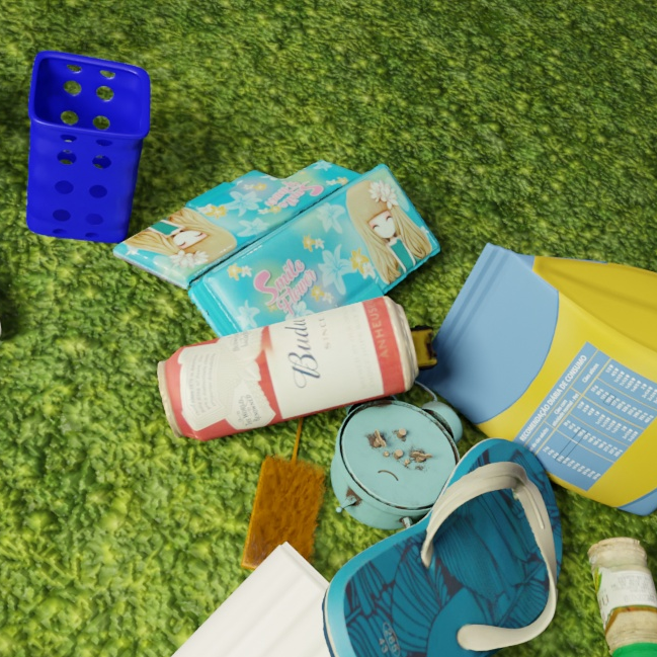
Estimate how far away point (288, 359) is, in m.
0.600
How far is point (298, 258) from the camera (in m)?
0.716
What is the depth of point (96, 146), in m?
0.669
